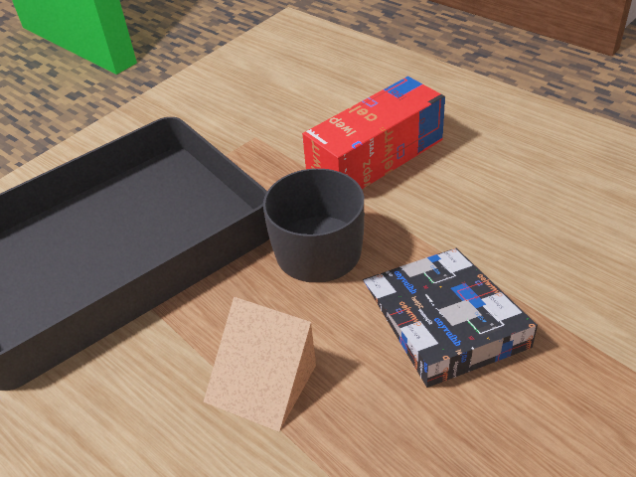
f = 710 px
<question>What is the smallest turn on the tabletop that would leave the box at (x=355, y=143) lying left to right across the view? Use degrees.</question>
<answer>approximately 39 degrees</answer>
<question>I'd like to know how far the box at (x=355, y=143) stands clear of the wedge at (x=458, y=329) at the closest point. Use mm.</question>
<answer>approximately 104 mm</answer>
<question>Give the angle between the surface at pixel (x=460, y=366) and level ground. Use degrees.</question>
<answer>approximately 90 degrees</answer>
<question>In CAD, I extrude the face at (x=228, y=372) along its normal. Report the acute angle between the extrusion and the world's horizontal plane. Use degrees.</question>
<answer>approximately 49 degrees</answer>
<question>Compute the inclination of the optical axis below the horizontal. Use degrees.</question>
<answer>approximately 45 degrees</answer>
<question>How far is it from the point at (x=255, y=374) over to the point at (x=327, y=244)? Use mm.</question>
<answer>approximately 126 mm</answer>
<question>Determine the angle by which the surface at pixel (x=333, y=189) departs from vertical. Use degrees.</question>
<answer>approximately 2 degrees</answer>
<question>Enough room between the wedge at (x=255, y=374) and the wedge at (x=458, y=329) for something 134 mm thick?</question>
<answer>nope</answer>
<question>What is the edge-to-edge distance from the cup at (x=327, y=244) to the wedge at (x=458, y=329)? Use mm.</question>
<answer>approximately 15 mm</answer>
